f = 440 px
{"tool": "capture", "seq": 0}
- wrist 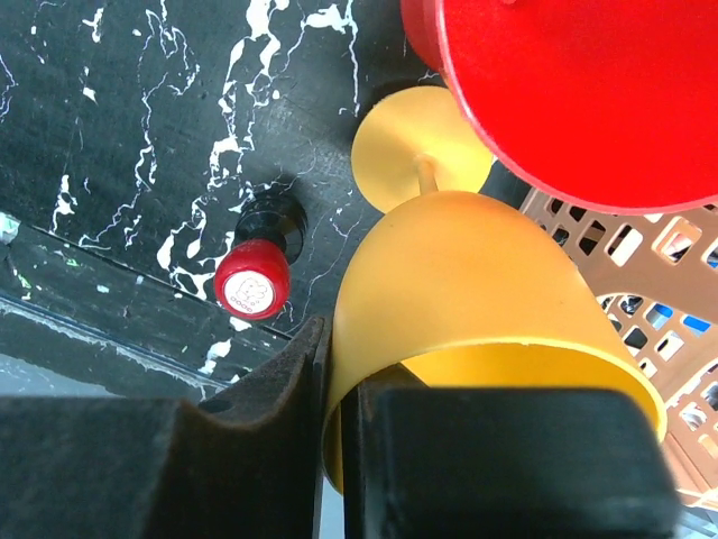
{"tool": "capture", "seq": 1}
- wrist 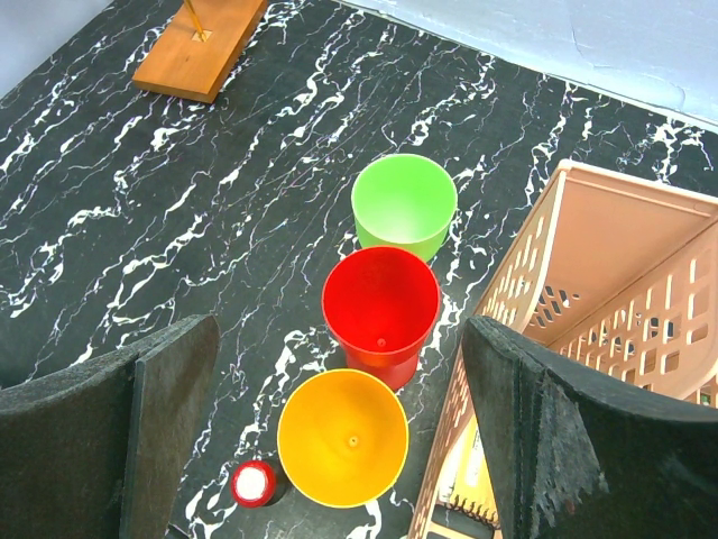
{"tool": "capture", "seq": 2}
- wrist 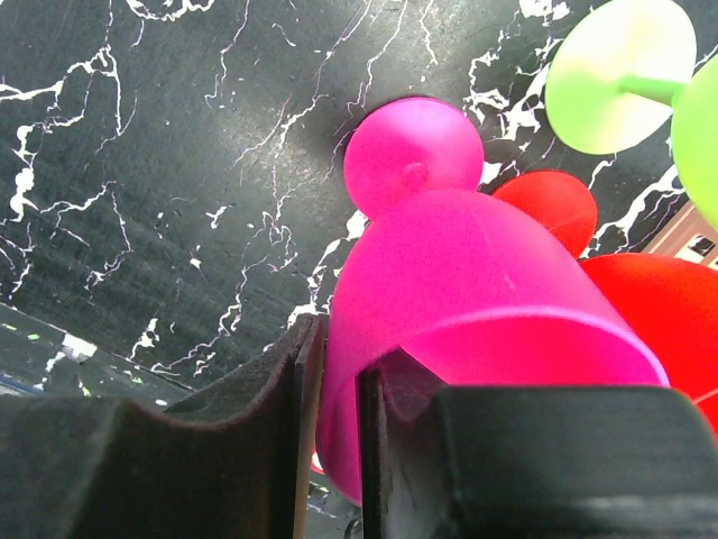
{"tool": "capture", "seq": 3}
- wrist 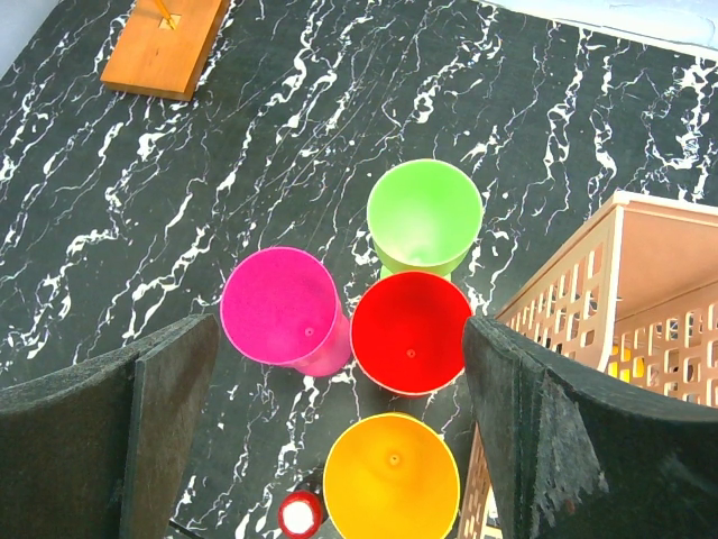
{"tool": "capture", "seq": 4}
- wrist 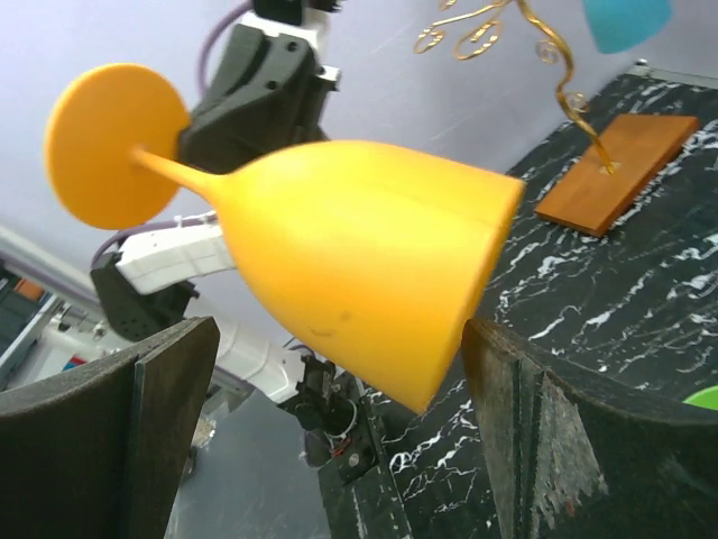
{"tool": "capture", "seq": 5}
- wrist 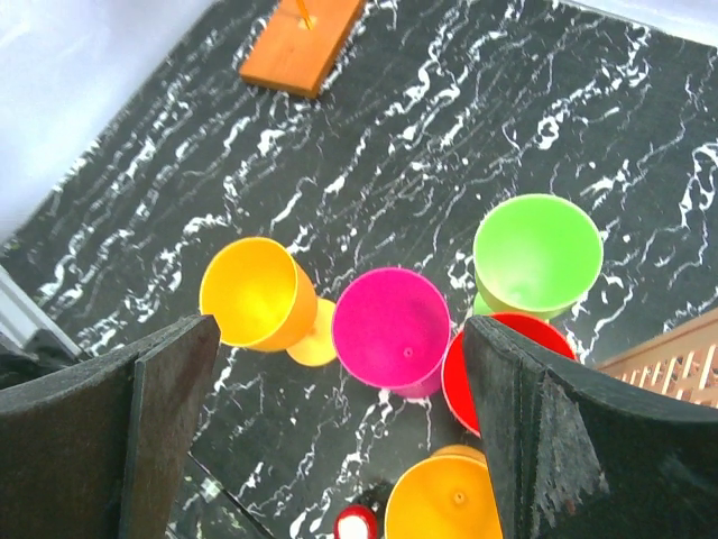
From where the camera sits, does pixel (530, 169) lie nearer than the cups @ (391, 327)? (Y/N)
N.
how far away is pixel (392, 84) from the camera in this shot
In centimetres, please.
56.9 centimetres.
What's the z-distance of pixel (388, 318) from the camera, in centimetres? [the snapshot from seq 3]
35.8 centimetres.
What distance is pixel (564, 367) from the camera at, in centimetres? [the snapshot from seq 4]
9.6 centimetres.
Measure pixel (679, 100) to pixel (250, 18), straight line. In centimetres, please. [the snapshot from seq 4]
67.7 centimetres.
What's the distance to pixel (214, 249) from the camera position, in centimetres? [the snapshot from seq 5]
54.8 centimetres.
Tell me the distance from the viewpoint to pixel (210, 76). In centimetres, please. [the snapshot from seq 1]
60.6 centimetres.
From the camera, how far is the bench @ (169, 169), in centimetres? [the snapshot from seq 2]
23.4 centimetres.
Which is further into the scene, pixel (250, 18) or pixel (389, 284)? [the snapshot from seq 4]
Pixel (250, 18).
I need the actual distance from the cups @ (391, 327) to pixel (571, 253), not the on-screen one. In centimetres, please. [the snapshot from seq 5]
15.3 centimetres.
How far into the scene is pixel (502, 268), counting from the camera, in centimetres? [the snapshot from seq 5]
34.4 centimetres.
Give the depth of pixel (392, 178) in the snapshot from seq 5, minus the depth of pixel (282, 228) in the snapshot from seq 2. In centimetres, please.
26.9 centimetres.
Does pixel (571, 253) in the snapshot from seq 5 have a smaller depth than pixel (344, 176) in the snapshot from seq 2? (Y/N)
N.
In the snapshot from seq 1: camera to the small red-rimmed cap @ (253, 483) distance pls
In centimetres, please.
34.7 centimetres.
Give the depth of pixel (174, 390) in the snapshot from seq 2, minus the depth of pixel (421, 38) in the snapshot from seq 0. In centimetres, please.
11.6 centimetres.
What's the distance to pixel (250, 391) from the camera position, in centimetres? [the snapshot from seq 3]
45.1 centimetres.
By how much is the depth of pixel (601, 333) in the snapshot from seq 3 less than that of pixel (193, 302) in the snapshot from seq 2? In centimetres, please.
9.8 centimetres.
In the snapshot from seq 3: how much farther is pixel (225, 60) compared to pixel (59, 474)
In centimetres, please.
50.8 centimetres.
